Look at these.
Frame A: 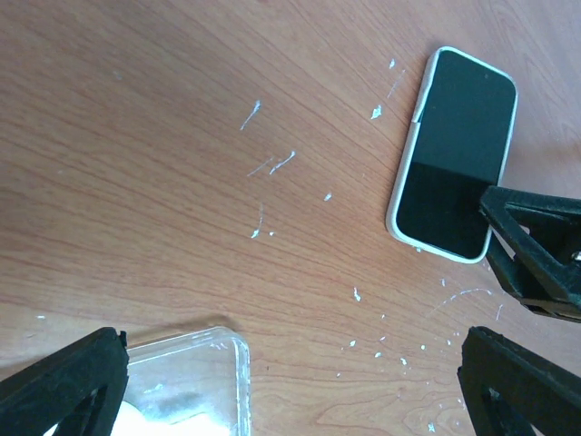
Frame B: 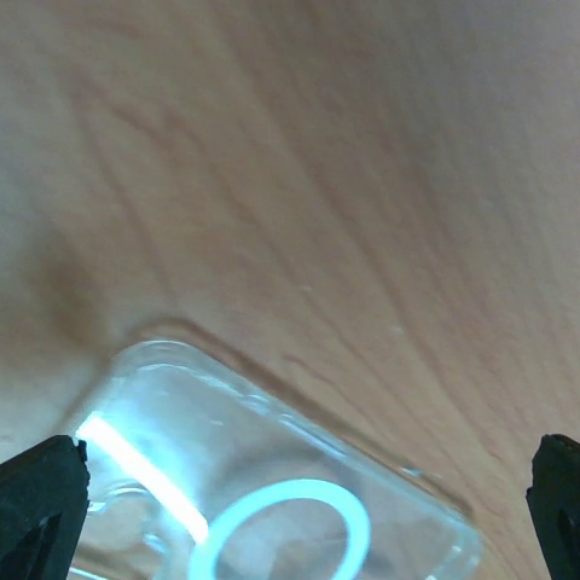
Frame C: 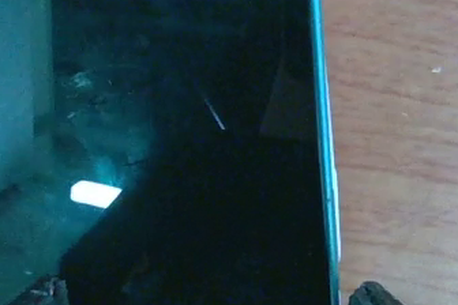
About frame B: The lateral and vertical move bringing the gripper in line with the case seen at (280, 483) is 0 inches to the left and 2 inches down.
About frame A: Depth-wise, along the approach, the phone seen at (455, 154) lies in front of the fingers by 7 inches.
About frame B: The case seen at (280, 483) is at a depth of 6 inches.
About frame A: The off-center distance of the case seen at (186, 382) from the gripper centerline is 2 inches to the left.
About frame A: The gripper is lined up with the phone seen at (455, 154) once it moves 5 inches to the right and 0 inches up.
